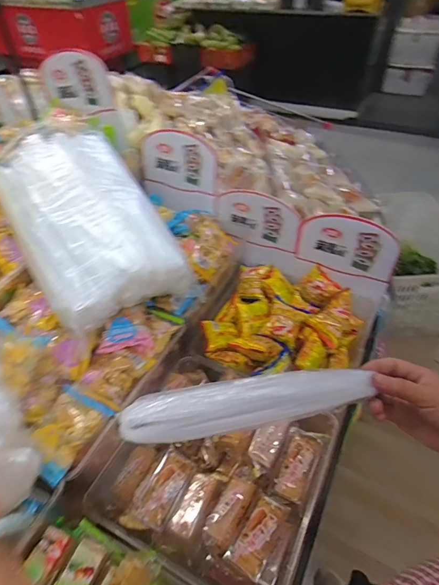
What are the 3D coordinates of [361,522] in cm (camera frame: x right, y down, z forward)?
(52.1, 84.2, 129.4)

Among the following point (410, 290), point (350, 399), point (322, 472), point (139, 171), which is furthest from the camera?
point (410, 290)

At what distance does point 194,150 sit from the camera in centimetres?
80.4

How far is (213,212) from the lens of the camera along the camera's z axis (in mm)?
869

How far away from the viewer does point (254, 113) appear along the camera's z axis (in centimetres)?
150.9

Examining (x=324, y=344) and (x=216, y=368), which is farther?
(x=324, y=344)

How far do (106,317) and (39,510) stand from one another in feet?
0.871

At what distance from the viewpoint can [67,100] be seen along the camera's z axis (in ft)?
2.960

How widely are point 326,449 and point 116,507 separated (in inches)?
13.16

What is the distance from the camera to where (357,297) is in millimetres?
786

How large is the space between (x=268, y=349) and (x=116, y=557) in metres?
0.392

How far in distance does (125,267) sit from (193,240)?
26.2 cm

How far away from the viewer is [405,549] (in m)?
1.255

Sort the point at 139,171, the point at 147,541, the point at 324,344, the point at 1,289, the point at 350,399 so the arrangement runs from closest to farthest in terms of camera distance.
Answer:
the point at 350,399
the point at 147,541
the point at 1,289
the point at 324,344
the point at 139,171

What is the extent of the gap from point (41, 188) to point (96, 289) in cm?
19.0

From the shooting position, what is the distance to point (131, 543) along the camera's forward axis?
1.573 feet

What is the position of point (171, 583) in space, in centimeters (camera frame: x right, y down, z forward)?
(-6.1, 37.1, 44.6)

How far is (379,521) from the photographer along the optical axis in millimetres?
1301

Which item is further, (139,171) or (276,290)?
(139,171)

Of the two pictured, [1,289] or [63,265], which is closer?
[63,265]

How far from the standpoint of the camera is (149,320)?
0.628 meters

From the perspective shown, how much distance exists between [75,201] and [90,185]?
0.123 feet

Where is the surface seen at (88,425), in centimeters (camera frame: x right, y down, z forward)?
(-18.3, 18.7, 49.7)
